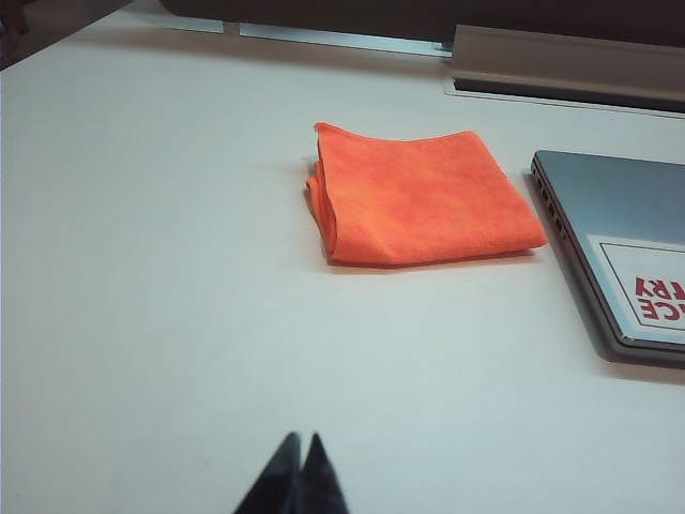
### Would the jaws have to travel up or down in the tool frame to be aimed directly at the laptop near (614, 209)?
down

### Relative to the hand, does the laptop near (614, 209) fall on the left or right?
right

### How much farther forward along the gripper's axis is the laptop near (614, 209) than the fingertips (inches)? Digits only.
10.9

